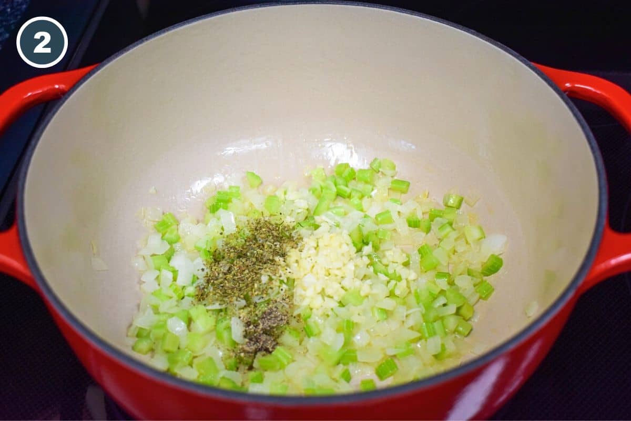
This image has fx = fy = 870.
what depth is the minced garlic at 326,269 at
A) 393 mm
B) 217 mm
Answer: A
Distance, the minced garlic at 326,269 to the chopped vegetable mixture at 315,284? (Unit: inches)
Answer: 0.4 in.
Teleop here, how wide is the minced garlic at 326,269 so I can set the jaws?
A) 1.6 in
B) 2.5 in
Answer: A
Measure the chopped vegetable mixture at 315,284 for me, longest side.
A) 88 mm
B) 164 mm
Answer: B
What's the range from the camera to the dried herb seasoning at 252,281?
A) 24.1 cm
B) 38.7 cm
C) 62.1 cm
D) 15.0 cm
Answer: B
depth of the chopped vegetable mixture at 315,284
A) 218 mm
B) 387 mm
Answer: B
